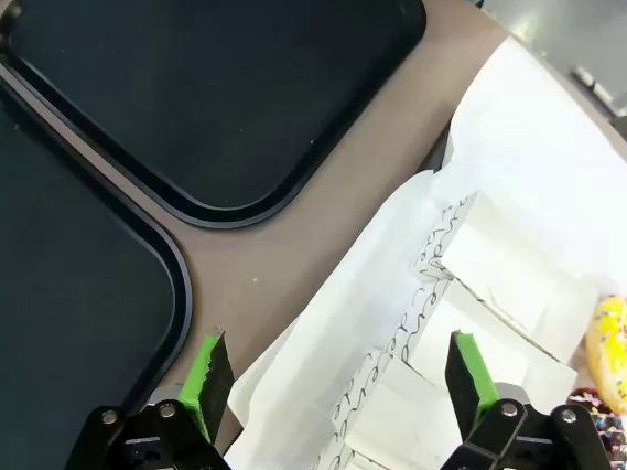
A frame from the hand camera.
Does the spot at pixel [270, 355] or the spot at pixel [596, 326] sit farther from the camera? the spot at pixel [596, 326]
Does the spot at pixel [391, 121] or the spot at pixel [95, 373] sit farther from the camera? the spot at pixel [391, 121]
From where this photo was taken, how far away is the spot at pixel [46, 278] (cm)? approx. 23.1 centimetres
